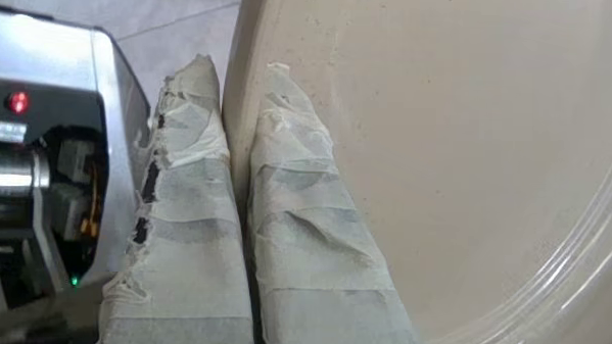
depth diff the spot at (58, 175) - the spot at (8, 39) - 22.9 cm
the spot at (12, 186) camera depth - 93.1 cm
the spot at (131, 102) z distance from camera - 98.0 cm
